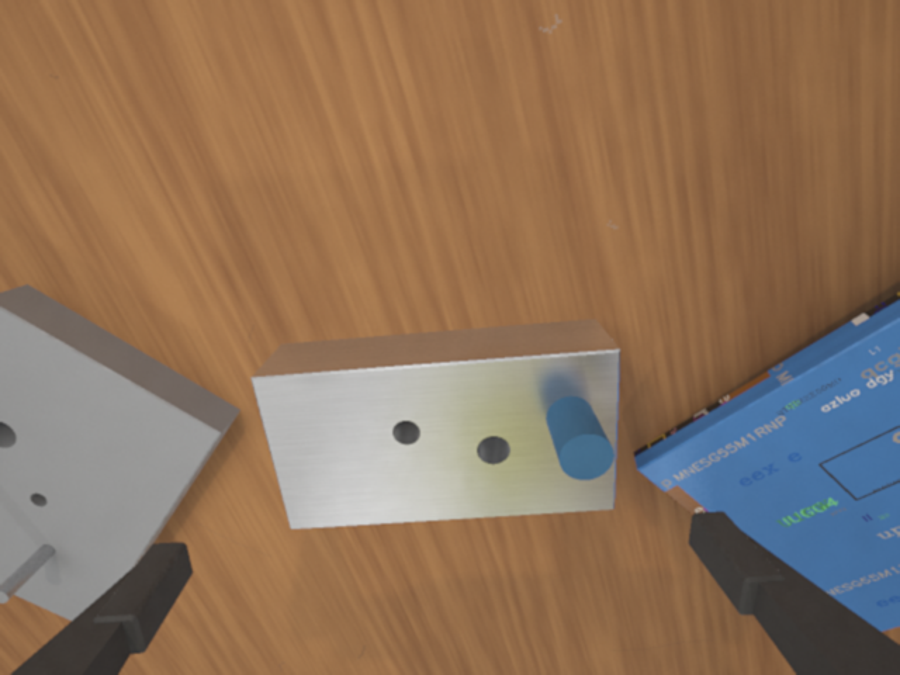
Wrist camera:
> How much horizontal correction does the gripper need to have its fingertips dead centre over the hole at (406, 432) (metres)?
0.01
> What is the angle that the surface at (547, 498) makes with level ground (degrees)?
0
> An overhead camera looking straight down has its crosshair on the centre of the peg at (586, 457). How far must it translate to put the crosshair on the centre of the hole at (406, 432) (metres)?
0.04
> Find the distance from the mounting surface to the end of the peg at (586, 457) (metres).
0.02
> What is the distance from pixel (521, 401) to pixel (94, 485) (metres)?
0.13
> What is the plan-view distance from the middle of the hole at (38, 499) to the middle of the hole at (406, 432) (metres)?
0.12
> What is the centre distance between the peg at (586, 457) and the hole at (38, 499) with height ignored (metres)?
0.16
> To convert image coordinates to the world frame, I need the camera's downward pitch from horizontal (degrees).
69
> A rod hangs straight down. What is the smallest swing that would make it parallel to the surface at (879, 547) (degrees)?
77
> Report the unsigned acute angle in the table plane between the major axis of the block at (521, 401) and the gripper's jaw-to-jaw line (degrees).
3
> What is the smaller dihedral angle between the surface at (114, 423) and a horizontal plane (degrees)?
0
